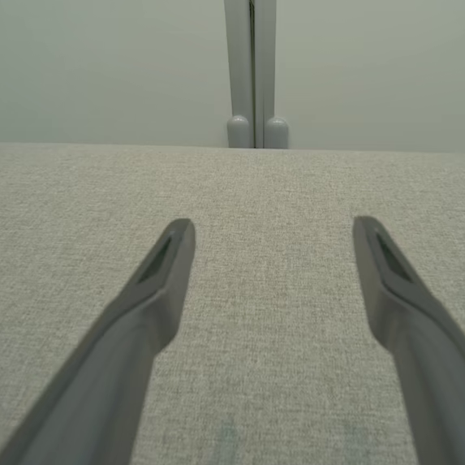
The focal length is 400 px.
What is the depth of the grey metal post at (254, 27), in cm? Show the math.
Physical size ≈ 7.6 cm
Edge pixels: (226, 29), (276, 26)
Apparent size = sqrt((276 - 226)^2 + (29 - 26)^2) = 50 px
Depth = focal length * physical size / apparent size = 400 * 7.6 / 50 = 60.8 cm
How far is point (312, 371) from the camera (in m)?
0.176
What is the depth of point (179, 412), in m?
0.162
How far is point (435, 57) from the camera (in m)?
0.592
